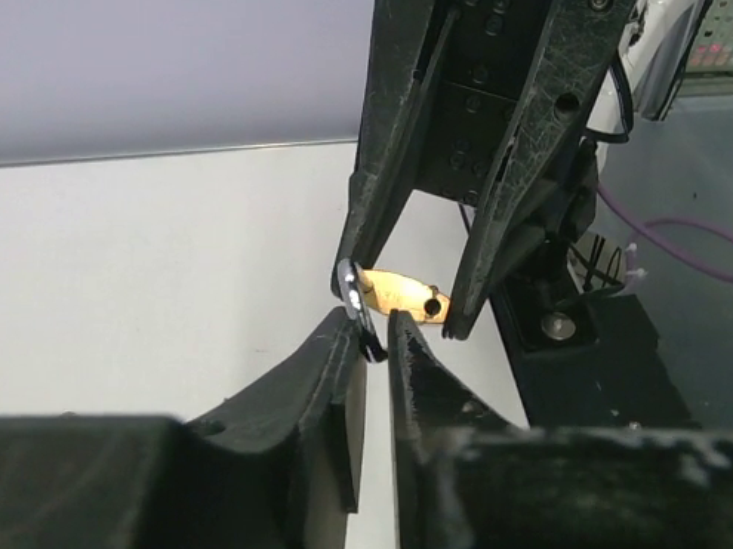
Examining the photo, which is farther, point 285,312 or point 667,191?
point 667,191

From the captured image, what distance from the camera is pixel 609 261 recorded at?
22.45 inches

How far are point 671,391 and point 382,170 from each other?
1.306 ft

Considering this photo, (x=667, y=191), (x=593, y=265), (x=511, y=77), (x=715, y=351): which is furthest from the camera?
(x=667, y=191)

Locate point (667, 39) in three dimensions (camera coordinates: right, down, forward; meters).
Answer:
(0.373, -0.292, 0.686)

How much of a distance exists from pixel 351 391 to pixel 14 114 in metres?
0.780

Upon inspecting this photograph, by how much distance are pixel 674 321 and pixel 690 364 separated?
4.7 centimetres

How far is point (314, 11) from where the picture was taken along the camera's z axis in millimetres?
650

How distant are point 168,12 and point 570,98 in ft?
1.928

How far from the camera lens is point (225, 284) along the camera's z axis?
0.564 meters

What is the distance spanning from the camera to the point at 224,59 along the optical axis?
2.246 feet

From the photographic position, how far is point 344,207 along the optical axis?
636mm

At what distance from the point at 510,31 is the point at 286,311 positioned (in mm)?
384

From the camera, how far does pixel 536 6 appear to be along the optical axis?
18.8 cm

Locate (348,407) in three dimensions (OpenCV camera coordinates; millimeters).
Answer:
(-3, 20, 87)

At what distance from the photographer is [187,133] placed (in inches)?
29.74

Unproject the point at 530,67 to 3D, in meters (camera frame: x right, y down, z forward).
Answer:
(0.058, -0.073, 0.199)

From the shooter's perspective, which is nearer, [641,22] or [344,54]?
[641,22]

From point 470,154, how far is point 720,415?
0.372 meters

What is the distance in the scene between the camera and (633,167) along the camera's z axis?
26.46 inches

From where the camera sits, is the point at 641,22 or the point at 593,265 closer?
the point at 641,22

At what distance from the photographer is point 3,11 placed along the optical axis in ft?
2.038

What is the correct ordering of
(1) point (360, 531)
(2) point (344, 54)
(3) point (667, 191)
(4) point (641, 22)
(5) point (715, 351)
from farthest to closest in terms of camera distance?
1. (2) point (344, 54)
2. (3) point (667, 191)
3. (5) point (715, 351)
4. (4) point (641, 22)
5. (1) point (360, 531)
